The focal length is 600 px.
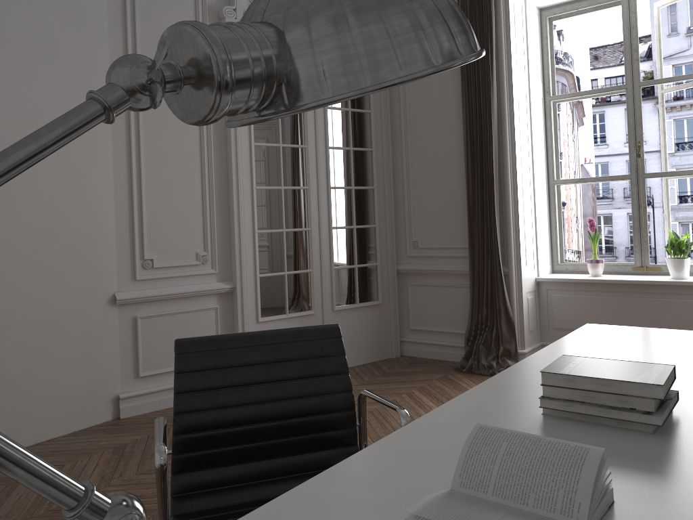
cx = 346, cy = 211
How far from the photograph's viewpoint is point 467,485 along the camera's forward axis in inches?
39.2

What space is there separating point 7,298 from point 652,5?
296 inches

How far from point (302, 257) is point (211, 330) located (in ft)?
3.00

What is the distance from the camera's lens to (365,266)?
16.8 feet

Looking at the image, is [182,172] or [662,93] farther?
[662,93]

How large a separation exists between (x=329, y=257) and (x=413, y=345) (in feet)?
3.80

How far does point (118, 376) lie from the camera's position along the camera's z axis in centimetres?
393

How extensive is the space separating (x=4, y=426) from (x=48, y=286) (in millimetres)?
803

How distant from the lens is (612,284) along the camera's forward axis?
464 cm

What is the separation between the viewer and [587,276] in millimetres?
4867

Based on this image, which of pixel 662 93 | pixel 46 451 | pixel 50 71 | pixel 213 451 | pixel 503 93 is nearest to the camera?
pixel 213 451

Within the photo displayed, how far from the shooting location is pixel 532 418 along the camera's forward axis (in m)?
1.38

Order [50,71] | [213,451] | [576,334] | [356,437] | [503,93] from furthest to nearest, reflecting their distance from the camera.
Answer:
[503,93]
[50,71]
[576,334]
[356,437]
[213,451]

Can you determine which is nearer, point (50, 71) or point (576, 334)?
point (576, 334)

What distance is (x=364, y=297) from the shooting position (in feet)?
16.8

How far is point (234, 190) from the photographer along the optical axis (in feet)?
14.4

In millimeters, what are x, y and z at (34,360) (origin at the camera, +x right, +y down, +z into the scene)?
(-1828, 874, 3508)

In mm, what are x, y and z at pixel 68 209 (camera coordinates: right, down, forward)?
(-1723, -12, 3709)

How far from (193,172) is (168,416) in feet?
5.45

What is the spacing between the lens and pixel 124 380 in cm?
395

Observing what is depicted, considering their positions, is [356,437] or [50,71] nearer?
[356,437]

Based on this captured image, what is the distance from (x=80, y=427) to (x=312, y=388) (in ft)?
8.87

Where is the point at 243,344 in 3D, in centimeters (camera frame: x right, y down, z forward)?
(-29, 37, 166)
